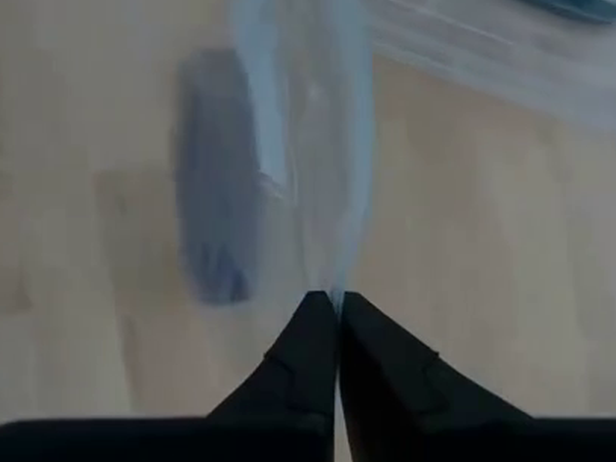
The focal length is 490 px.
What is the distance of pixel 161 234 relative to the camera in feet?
0.868

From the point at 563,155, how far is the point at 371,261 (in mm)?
131

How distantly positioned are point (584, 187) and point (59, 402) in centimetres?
32.1

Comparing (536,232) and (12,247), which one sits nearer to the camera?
(12,247)

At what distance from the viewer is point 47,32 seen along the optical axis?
258mm

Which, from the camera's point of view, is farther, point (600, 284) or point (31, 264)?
point (600, 284)

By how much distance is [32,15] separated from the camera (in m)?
0.257

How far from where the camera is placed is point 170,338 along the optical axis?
265mm

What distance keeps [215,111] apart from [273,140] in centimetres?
3.5

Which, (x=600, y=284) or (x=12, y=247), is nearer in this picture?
(x=12, y=247)

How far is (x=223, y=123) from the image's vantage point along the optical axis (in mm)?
270

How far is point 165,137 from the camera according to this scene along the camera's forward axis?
265mm

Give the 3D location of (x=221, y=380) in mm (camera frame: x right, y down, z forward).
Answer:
(-48, 82, 268)

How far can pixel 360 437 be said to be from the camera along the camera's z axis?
0.082 metres

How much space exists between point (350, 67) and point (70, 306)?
0.203m

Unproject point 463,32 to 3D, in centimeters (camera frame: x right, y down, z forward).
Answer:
(9.0, -11.5, 28.7)

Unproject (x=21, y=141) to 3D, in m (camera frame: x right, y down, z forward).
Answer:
(-0.154, -0.048, 0.256)

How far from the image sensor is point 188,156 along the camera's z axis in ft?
0.876

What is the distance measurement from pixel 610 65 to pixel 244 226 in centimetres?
23.8

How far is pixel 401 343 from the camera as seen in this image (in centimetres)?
7.8

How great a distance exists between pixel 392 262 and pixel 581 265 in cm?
11.5
